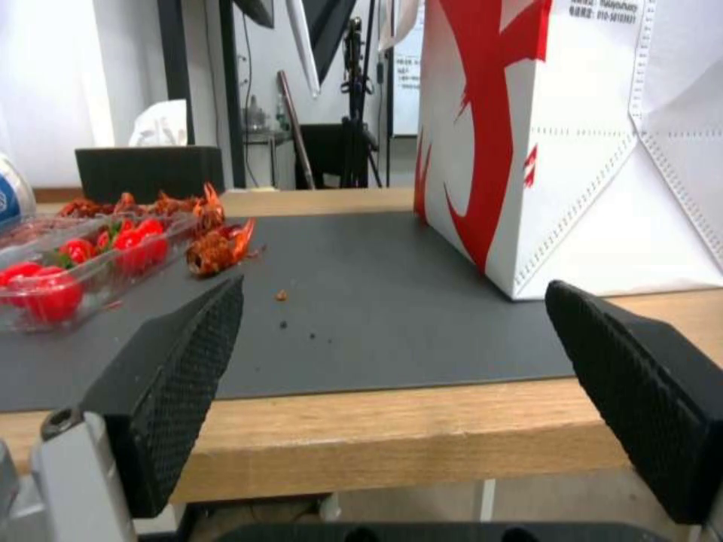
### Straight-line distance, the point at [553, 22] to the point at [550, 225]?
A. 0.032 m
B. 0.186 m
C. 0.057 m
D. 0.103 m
D

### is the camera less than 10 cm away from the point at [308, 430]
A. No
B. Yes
A

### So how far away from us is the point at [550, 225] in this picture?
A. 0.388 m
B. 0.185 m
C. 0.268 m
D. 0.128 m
C

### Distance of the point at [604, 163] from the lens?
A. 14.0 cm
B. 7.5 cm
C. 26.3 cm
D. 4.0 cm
C

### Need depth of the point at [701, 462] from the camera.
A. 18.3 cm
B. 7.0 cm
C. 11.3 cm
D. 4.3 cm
B

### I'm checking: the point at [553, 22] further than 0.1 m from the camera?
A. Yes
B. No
A

